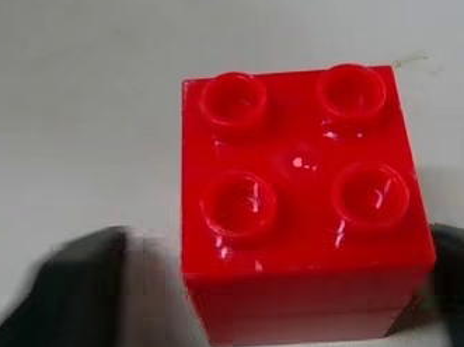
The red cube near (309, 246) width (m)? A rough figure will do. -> about 0.03 m
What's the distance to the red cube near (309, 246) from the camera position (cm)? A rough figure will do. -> about 8 cm
